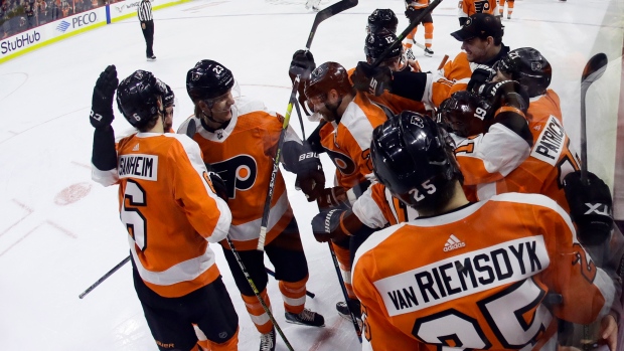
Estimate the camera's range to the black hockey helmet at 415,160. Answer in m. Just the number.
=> 2.37
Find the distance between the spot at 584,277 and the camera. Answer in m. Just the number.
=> 2.15
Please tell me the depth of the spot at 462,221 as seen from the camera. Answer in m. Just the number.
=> 2.33
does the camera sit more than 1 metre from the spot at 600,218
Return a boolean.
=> true
